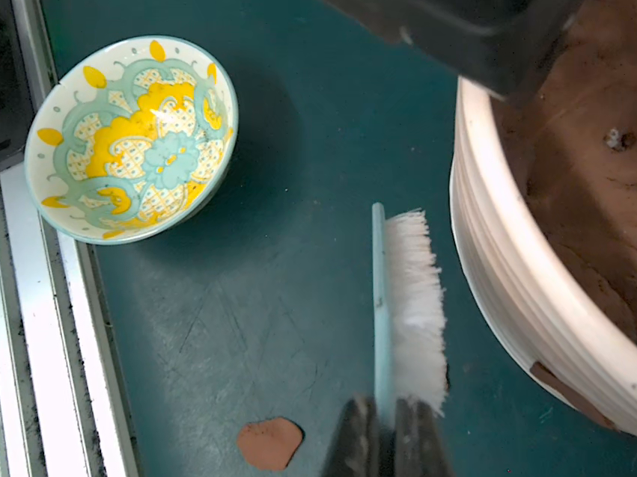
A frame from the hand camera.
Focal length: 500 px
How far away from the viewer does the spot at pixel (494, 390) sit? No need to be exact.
286 mm

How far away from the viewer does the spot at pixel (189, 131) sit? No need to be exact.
351 mm

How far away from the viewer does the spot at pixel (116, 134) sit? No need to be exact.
355 mm

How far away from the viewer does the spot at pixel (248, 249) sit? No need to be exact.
334 mm

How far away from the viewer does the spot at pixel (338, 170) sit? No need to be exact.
335 mm

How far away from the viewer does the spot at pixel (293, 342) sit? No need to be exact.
314 mm

